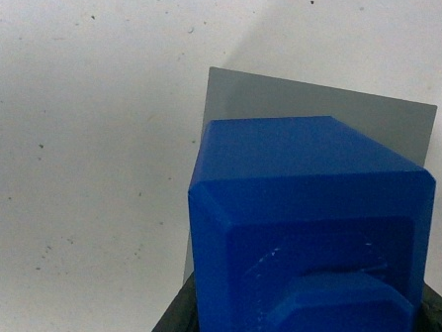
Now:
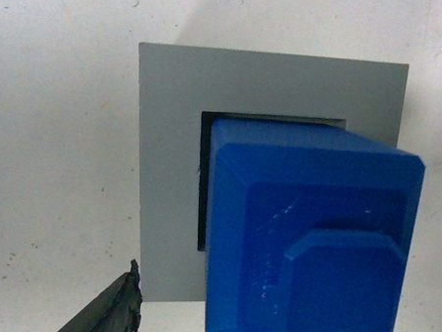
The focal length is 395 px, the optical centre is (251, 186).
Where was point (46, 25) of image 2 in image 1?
[109, 42]
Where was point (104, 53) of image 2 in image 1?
[157, 71]
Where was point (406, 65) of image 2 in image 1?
[435, 107]
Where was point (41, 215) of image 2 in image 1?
[80, 213]
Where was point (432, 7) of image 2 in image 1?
out of view
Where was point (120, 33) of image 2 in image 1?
[173, 54]
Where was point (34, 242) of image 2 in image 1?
[70, 238]
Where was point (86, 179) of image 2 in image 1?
[126, 184]
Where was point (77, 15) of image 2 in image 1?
[138, 36]
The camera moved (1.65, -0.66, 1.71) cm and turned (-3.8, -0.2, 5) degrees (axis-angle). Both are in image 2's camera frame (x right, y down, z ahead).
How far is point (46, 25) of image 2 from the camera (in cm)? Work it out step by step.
Match in image 1: (109, 42)
Lens distortion: small
With the camera's turn undone = (109, 42) rotated by (3.8, 0.2, -5) degrees = (93, 25)
Parallax in x = 93 - 46 = 47 px
Pixels from centre = 93 - 251 = -158 px
Depth = (focal length × move right - pixels from centre × move ahead) / parallax = (395 × 1.65 - (-158) × 1.71) / 47 = (651.75 - (-270.18)) / 47 = 921.93 / 47 = 19.6 cm
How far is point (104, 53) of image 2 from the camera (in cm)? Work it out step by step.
Match in image 1: (157, 71)
Lens distortion: small
With the camera's turn undone = (157, 71) rotated by (3.8, 0.2, -5) degrees = (145, 51)
Parallax in x = 145 - 104 = 41 px
Pixels from centre = 145 - 251 = -106 px
Depth = (focal length × move right - pixels from centre × move ahead) / parallax = (395 × 1.65 - (-106) × 1.71) / 41 = (651.75 - (-181.26)) / 41 = 833.01 / 41 = 20.3 cm
